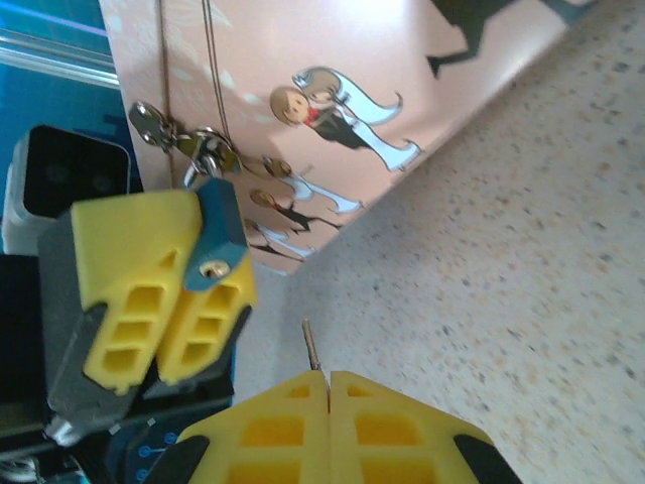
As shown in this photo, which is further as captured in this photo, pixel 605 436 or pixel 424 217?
pixel 424 217

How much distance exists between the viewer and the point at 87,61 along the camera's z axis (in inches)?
26.83

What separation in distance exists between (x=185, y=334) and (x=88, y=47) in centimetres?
75.2

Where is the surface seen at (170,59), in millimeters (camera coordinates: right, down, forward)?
(-38, -46, 97)

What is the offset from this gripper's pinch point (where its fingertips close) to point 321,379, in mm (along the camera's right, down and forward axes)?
(-2, -6, -8)

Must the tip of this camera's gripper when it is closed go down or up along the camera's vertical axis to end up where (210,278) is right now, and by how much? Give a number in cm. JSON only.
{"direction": "up", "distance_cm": 2.5}

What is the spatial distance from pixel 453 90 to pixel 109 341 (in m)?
0.109

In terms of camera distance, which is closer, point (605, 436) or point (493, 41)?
point (493, 41)

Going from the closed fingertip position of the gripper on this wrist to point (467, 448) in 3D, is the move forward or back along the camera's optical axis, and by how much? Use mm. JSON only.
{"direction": "back", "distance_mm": 33}

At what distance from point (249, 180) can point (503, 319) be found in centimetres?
11.5

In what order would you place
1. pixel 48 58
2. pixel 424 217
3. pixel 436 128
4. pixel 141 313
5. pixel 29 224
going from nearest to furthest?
1. pixel 436 128
2. pixel 141 313
3. pixel 29 224
4. pixel 424 217
5. pixel 48 58

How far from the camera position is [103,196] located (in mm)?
180

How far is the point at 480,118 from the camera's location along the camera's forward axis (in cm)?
18.4

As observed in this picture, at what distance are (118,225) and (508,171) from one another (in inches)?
5.85

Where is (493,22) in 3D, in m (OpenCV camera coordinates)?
(0.028, -0.037, 0.065)

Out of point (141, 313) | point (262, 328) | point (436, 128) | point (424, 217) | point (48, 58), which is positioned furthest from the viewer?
point (48, 58)

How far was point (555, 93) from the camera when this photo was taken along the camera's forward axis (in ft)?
0.485

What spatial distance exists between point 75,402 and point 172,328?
34 mm

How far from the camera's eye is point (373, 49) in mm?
80

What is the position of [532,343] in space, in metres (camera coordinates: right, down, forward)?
(0.078, 0.036, 0.147)

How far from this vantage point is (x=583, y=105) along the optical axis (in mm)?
137

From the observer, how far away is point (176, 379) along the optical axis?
0.449 feet

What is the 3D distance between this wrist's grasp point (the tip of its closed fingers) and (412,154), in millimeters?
62

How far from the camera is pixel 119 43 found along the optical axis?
9.6 centimetres

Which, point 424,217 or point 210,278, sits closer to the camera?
point 210,278

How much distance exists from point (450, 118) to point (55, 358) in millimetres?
121

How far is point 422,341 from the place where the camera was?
0.207 metres
